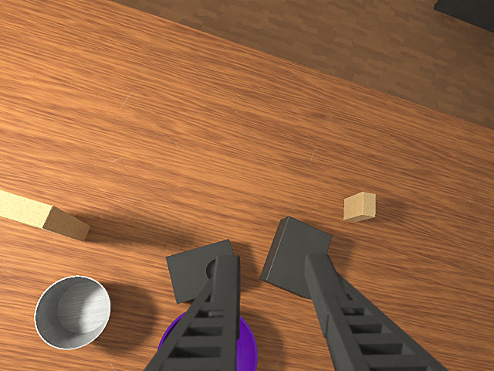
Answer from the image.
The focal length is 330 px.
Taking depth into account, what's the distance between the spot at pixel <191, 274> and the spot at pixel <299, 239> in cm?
14.0
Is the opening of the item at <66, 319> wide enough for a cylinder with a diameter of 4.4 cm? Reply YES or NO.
YES
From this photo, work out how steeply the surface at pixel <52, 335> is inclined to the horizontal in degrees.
82
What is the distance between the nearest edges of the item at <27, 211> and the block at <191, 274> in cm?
9.8
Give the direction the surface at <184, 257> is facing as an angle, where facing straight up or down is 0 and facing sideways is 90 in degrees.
0
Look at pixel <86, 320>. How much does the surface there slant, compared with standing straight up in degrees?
90
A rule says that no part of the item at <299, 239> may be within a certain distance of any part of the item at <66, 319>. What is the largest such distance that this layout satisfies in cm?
17.5
